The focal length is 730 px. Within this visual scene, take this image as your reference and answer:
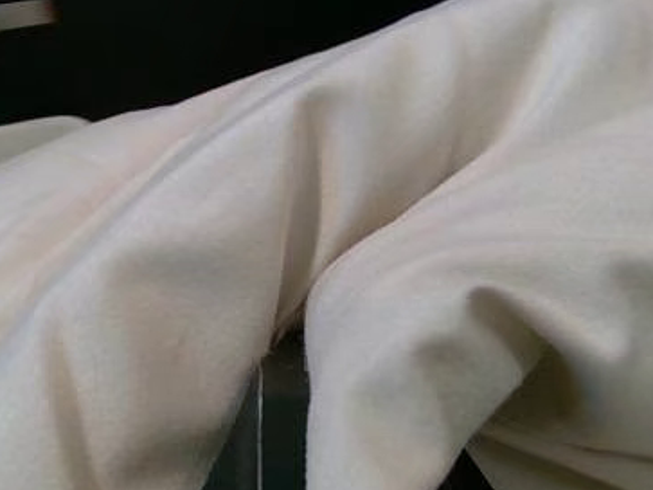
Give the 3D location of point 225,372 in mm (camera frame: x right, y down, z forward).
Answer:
(-12, 16, 88)

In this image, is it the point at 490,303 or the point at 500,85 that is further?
the point at 500,85

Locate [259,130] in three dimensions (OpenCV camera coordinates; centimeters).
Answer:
(-0.9, -1.6, 10.3)

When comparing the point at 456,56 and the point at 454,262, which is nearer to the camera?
the point at 454,262

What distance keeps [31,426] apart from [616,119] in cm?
8.9

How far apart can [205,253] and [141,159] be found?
5.3 cm

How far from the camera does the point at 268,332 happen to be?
0.309 feet

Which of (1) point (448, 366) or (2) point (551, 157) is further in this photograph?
(2) point (551, 157)

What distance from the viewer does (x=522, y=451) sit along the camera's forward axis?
3.73 inches

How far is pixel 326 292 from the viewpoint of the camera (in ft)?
0.310

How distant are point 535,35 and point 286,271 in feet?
0.189

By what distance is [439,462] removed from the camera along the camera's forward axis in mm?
70

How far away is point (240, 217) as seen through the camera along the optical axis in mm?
95

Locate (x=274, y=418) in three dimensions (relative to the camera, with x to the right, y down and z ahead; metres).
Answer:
(-0.006, 0.019, 0.077)

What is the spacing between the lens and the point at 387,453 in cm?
6.8

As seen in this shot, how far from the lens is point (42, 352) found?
0.079 m

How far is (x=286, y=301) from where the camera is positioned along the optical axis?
0.332 ft

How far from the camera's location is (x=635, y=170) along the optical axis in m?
0.095

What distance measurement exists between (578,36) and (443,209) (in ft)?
0.136

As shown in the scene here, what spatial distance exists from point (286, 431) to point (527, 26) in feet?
0.261

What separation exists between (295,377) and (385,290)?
0.014 m
